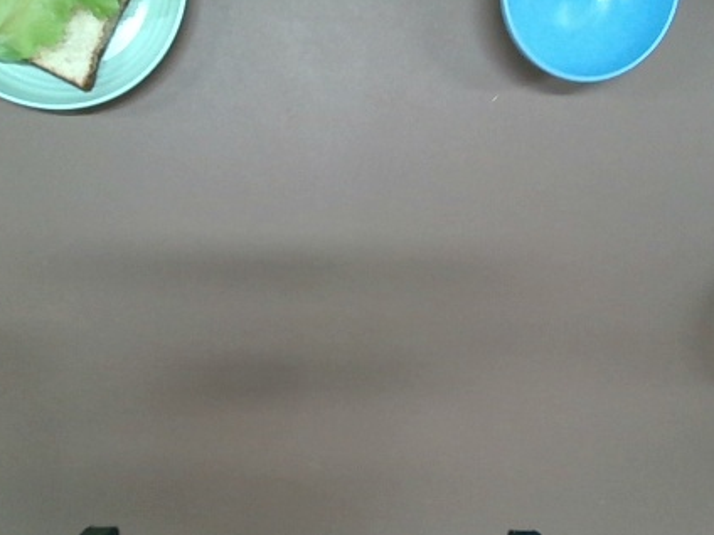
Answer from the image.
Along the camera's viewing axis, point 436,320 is 57 cm out.
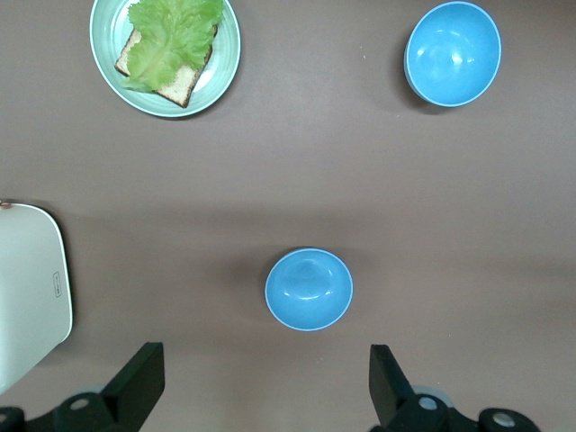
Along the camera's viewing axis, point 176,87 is 48 cm out.
